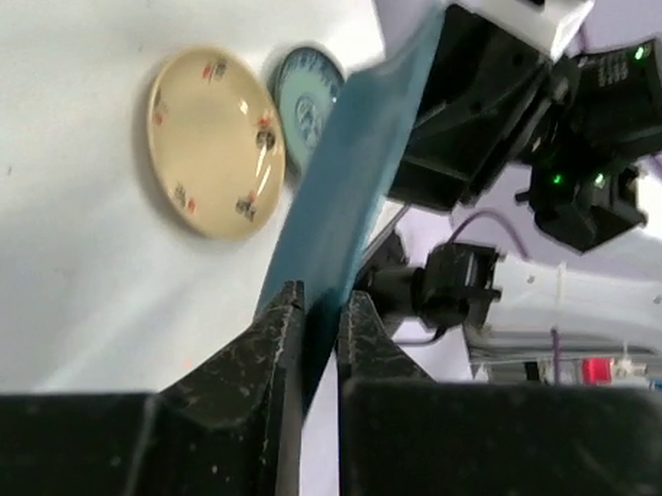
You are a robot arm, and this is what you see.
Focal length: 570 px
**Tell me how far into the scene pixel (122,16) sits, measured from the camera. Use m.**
0.390 m, roughly.

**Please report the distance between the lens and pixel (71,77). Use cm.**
Roughly 35.4 cm from the viewpoint.

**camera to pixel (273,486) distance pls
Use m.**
It's 0.084 m away.

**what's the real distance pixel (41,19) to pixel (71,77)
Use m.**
Roughly 0.036 m in a straight line.

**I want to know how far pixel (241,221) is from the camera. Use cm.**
46.7 cm, roughly.

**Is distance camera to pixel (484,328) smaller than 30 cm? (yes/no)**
No.

